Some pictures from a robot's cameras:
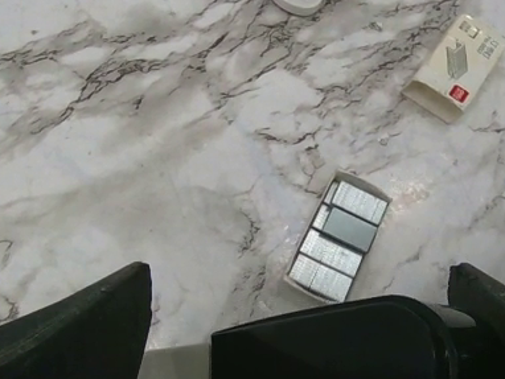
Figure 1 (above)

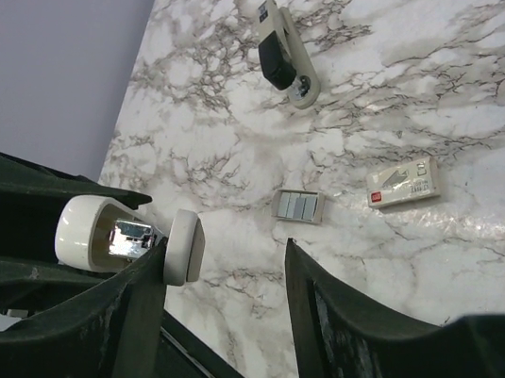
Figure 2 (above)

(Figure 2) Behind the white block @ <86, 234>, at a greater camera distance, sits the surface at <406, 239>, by 174 mm.
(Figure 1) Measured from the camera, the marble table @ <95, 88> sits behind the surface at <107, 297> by 135 mm.
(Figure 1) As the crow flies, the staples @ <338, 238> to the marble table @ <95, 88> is 135 mm.
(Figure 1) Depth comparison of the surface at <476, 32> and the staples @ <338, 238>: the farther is the surface at <476, 32>.
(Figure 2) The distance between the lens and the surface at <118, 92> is 790 mm.
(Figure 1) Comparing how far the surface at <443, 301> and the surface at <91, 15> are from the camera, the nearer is the surface at <443, 301>.
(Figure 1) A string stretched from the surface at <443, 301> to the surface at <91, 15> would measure 221 mm.
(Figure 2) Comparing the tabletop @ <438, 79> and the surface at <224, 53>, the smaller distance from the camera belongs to the tabletop @ <438, 79>.
